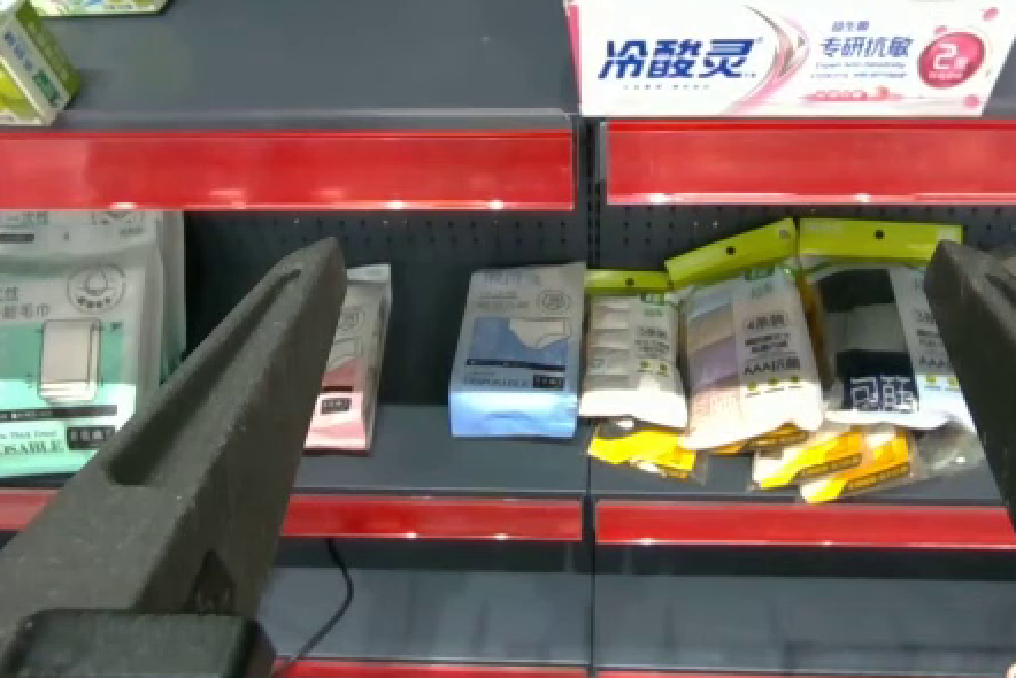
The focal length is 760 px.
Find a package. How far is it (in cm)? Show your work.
Location: (513, 378)
Edge pixels: (458, 346), (577, 352)
Span in the image = √((577 − 458)² + (352 − 346)²) = 119 px
True span ≈ 11.4 cm
Distance = focal length × true span ÷ span in the image = 760 × 11.4 ÷ 119 = 72.8 cm
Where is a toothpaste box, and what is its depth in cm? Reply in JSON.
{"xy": [784, 33], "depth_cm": 31.9}
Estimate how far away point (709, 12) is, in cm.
31.2
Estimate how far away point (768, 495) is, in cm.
67.9
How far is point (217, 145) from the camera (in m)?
0.360
